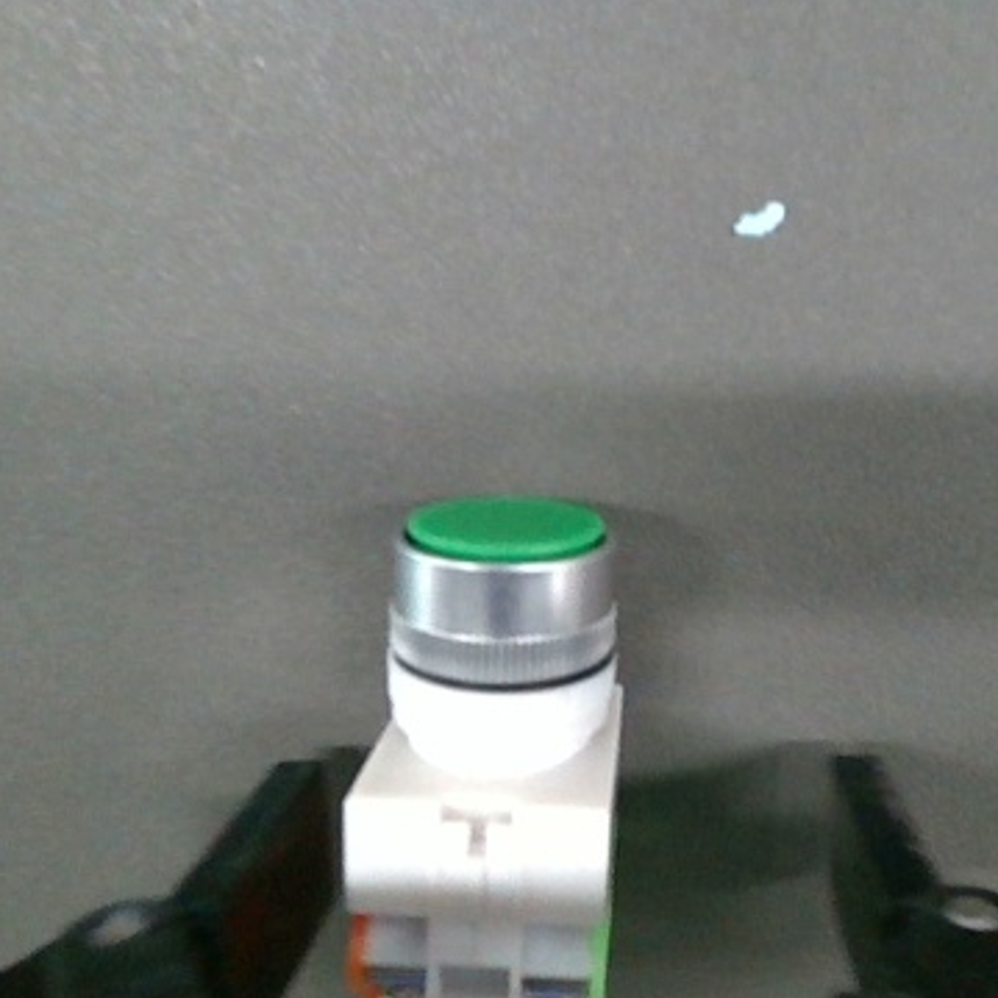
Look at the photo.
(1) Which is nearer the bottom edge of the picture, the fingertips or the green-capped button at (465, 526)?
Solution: the fingertips
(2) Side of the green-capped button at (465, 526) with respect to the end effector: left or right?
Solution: left
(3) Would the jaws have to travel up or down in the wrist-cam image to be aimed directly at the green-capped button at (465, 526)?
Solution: up
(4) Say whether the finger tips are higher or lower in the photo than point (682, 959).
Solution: higher
